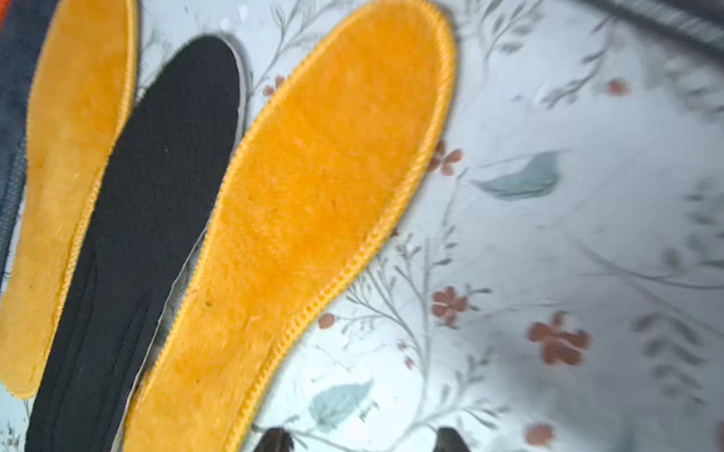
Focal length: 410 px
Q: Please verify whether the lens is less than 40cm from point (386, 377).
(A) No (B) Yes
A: B
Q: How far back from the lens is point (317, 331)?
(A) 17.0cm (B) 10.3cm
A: A
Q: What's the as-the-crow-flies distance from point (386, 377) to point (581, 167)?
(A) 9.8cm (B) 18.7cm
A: A
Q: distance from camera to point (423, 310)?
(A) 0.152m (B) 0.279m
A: A
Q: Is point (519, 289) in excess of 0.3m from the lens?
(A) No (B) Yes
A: A
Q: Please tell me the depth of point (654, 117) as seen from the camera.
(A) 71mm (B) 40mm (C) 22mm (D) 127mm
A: D
